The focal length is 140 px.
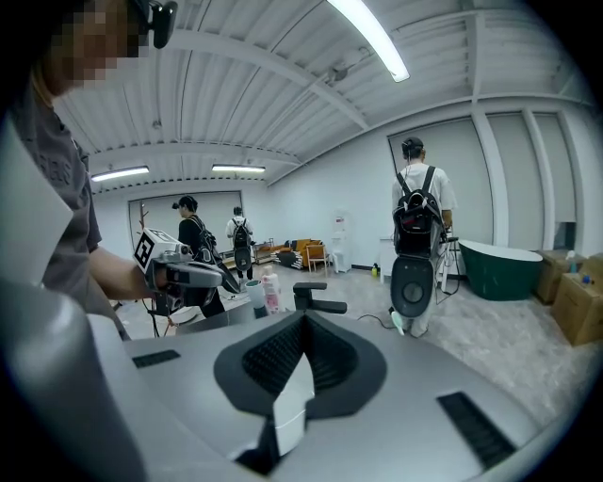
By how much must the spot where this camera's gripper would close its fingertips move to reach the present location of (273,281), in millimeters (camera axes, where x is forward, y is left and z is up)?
(412, 112, -98)

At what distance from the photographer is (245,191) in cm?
437.8

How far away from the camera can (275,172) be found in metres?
4.269

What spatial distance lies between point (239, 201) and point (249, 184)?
68.8cm

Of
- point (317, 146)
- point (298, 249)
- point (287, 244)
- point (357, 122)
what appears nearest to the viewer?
point (357, 122)

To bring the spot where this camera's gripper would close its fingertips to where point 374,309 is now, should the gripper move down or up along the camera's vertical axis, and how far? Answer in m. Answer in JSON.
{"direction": "down", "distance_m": 0.761}

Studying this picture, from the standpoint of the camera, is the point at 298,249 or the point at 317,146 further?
the point at 298,249

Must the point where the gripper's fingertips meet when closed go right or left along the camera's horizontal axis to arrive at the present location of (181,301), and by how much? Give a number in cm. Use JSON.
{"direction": "left", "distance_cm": 22.9}

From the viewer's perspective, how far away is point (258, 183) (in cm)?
463.2

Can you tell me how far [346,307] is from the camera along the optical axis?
37.0cm

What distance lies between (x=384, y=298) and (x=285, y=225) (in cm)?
358.0

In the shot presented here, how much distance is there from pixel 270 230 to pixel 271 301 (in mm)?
4635

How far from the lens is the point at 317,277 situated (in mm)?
2847

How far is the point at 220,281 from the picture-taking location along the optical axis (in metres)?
0.211

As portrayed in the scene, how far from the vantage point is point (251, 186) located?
4478 mm

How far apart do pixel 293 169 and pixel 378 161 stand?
2.257 metres

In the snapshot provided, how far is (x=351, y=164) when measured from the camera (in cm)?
263.8

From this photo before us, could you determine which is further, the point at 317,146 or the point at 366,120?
the point at 317,146

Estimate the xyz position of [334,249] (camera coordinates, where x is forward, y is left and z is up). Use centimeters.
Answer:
(297.8, -61.0, -15.1)

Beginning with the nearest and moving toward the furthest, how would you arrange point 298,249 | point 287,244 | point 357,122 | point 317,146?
point 357,122 → point 317,146 → point 298,249 → point 287,244

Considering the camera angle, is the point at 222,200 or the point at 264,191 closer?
the point at 222,200

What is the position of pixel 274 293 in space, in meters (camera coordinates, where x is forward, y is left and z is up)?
(0.520, 0.117, -0.197)

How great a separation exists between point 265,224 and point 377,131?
415.6cm

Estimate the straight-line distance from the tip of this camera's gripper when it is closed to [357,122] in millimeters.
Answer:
2825

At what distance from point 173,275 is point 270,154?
3370 millimetres

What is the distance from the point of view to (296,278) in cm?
293.8

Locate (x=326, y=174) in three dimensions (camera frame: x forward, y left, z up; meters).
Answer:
(3.119, -0.494, 1.573)
